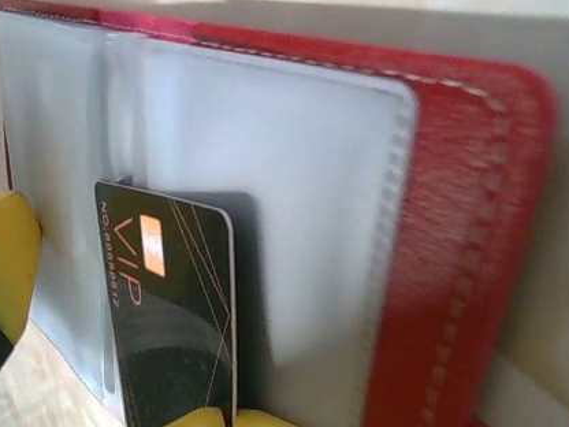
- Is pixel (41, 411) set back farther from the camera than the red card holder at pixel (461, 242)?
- Yes.
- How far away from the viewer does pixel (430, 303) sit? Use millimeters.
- 67 mm.
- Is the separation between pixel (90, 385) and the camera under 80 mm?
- No.
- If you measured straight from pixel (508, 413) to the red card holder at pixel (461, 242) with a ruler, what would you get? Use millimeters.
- 21 mm.
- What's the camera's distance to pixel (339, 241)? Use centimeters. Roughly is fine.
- 8 cm.
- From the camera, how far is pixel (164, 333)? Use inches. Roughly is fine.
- 4 in.
